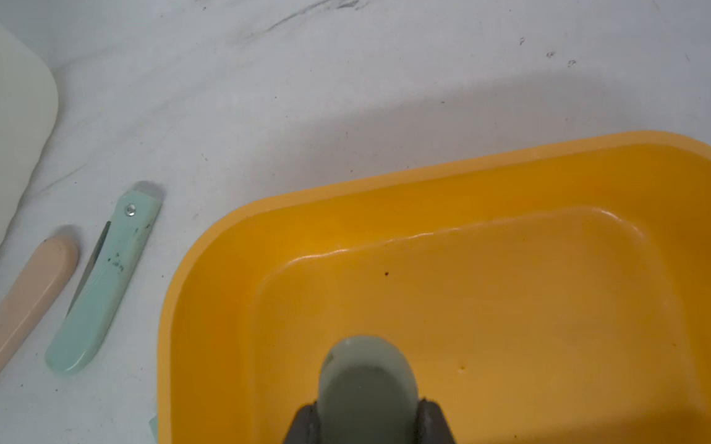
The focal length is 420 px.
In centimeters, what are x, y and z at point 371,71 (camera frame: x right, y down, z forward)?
(1.0, -8.5, 24.4)

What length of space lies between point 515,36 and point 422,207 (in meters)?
0.128

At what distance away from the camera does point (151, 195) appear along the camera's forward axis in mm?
240

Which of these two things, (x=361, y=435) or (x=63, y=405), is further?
(x=63, y=405)

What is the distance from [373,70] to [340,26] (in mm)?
36

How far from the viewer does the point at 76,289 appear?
0.229 m

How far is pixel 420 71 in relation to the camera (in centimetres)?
24.1

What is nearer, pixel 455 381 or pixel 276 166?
pixel 455 381

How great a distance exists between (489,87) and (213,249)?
172 millimetres

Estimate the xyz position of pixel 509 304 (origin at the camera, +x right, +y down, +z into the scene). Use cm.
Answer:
(7.7, 3.8, 21.0)

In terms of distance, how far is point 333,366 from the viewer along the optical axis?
0.297 feet

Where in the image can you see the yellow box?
(497, 161)

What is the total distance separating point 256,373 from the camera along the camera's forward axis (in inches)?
8.39

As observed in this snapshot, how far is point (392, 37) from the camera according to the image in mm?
247

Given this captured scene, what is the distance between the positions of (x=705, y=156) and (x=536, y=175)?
60mm

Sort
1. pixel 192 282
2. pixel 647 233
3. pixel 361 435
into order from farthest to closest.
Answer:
pixel 647 233 > pixel 192 282 > pixel 361 435

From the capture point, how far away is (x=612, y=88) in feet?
0.752

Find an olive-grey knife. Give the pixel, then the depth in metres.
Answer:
[366, 385], 0.088 metres

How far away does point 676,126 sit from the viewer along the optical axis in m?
0.222
